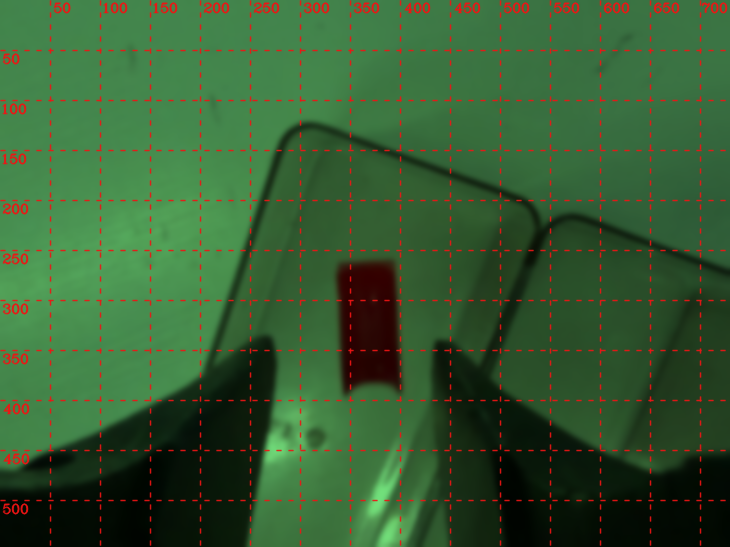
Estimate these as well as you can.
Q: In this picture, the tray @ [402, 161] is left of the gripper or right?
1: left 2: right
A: 2
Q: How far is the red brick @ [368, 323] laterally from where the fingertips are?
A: 0.4 centimeters to the right
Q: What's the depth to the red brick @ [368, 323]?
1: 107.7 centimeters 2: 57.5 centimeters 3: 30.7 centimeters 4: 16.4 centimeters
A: 4
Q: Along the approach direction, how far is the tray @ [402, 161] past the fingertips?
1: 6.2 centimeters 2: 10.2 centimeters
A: 2
